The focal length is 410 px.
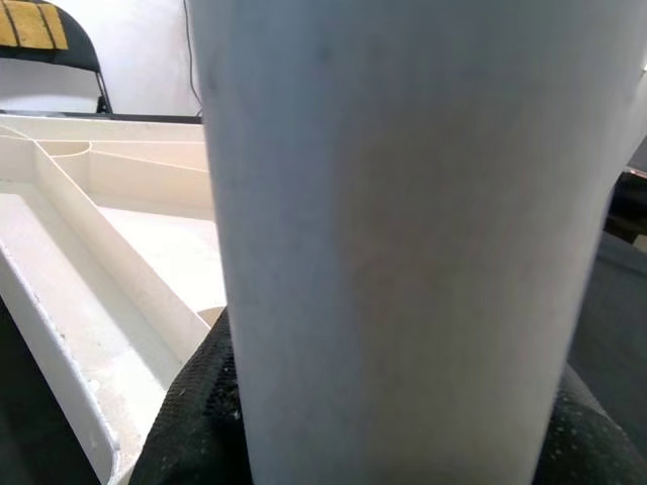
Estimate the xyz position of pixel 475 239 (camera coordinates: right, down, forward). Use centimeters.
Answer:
(1.8, 0.0, 4.9)

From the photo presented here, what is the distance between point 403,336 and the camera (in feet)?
0.173

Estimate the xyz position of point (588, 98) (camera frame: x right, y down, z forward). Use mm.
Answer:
(30, -16, 47)

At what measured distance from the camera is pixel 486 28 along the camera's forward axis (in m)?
0.041

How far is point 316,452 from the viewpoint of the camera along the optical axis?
57 mm

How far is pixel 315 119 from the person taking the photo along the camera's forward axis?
0.046m

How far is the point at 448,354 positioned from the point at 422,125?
30 mm

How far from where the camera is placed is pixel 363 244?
49 millimetres

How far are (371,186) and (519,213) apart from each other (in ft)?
0.060

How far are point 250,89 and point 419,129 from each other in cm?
2.0

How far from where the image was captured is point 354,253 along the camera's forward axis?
50mm

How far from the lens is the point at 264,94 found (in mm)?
47

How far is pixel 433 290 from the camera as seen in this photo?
5.1 centimetres

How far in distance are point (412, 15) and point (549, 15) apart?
0.014 metres

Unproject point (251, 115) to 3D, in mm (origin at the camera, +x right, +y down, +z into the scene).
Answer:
(-9, -15, 49)

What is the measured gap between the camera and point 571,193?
51mm

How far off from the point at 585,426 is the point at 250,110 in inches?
2.60

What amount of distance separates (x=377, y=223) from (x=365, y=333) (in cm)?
1.5
